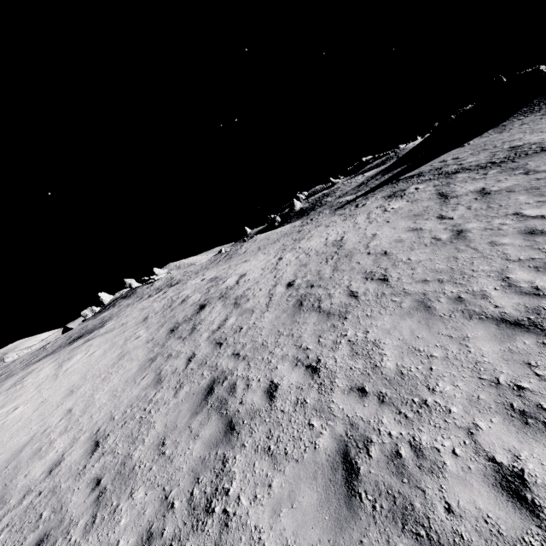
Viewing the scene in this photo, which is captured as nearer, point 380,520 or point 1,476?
point 380,520

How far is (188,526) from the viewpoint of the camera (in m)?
4.20

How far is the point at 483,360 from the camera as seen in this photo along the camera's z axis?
467cm

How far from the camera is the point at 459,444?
12.1ft

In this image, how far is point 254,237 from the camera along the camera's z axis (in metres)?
39.1

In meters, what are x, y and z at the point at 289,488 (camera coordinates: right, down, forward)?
(0.25, 3.23, 4.09)

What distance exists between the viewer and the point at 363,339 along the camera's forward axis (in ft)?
21.4

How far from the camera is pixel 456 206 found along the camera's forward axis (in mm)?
11945

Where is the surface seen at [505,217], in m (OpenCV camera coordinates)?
(7.68, -1.85, 9.02)

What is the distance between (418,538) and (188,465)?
13.1 ft

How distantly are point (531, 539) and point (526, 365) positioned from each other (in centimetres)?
243

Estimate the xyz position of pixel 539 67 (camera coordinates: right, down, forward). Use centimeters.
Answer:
(2441, -1879, 2500)

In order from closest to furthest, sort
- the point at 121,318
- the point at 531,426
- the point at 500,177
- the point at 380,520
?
the point at 380,520
the point at 531,426
the point at 500,177
the point at 121,318

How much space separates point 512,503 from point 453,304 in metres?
4.08

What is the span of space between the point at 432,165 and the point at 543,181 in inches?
605

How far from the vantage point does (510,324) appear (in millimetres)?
5098

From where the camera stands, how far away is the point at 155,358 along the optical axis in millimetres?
10312

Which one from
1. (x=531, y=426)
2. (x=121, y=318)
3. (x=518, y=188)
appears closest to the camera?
(x=531, y=426)

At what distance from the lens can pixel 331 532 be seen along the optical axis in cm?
340

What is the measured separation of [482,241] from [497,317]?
389 cm

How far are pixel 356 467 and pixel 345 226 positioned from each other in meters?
15.2

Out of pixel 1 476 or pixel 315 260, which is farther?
pixel 315 260

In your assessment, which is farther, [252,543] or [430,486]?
[252,543]
